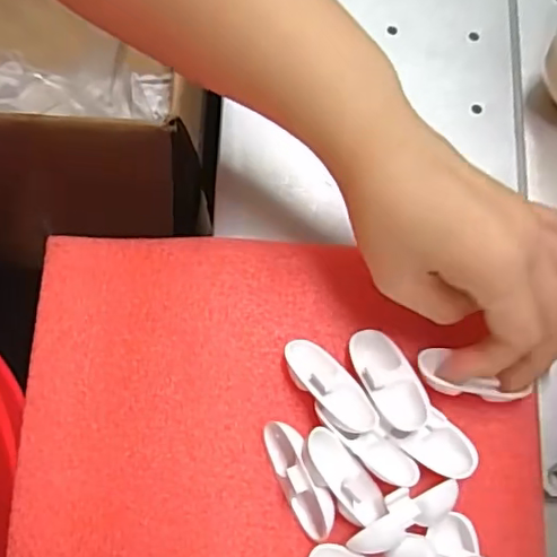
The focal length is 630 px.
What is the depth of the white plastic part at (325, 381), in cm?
30.5
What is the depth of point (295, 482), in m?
0.291
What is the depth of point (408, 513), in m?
0.284
